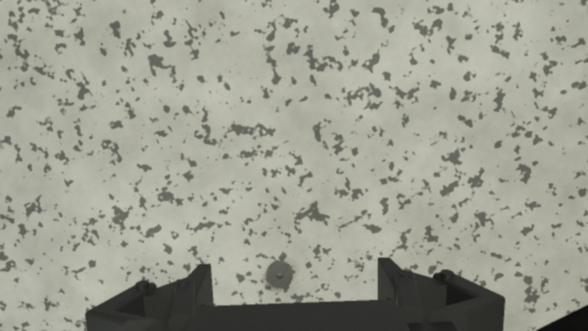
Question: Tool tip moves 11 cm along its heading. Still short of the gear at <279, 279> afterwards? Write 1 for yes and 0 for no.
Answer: 1

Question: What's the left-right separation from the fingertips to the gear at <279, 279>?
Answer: From here, 12 mm to the left.

